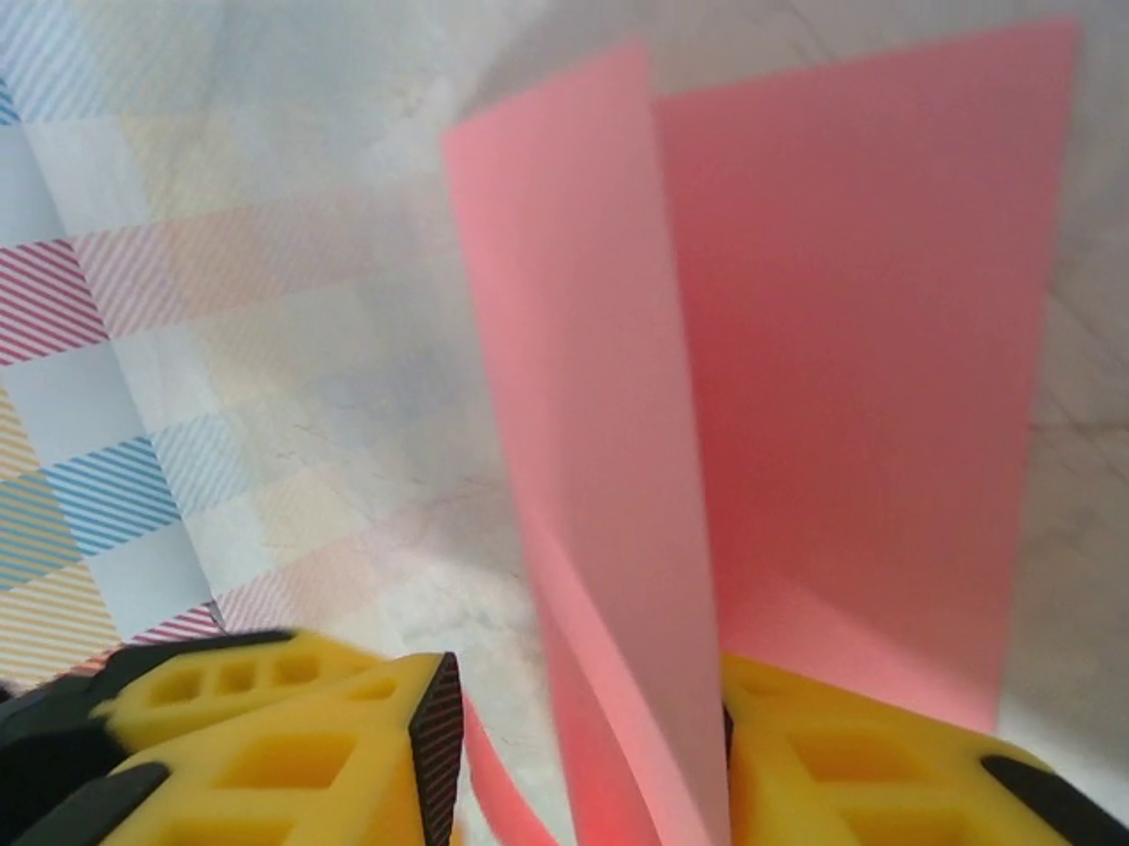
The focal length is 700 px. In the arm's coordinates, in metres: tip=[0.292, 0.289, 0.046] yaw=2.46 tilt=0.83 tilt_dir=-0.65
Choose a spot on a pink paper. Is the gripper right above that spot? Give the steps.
Pink paper: pixel (865, 203)
Spot straight below the gripper: (726, 568)
Gap right in the image ≈ 0.012 m
Gap up in the image ≈ 0.060 m
Image right, in the arm's axes = (cos(yaw), sin(yaw)) = (cos(2.46), sin(2.46)) = (-0.777, 0.630)
Image up, in the arm's axes = (-sin(yaw), cos(yaw)) = (-0.630, -0.777)
Move = gap right · image right + gap up · image up = 0.012 · (-0.777, 0.630) + 0.060 · (-0.630, -0.777) = (-0.047, -0.039) m
Target = tip + move = (0.292, 0.289) + (-0.047, -0.039) = (0.245, 0.250) m
Length of the move = √((-0.047)² + (-0.039)²) = 0.061 m
Lined up (within 0.02 m)? 0.061 ≥ 0.02, so no
